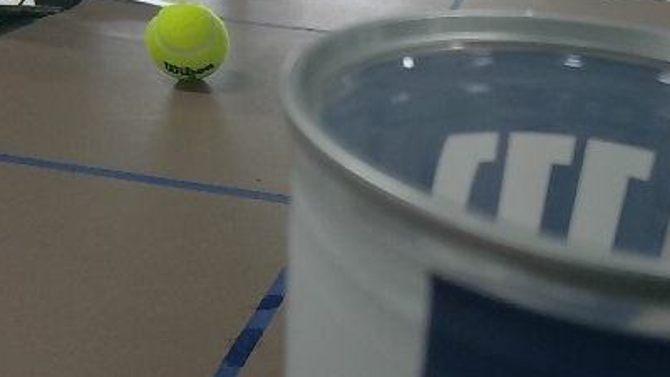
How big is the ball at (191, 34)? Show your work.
Real span: about 6.5 cm
Edge pixels: (159, 67), (213, 14)
Span in the image = sqrt((213 - 159)^2 + (67 - 14)^2) = 76 px
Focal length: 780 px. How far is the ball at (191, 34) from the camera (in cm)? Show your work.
Depth = focal length * real span / span in the image = 780 * 6.5 / 76 = 66.7 cm
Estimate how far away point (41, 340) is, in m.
0.37
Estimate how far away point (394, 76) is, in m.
0.19
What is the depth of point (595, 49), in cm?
20.7
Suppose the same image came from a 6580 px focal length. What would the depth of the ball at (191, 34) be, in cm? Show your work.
Depth = focal length * real span / span in the image = 6580 * 6.5 / 76 = 562.8 cm
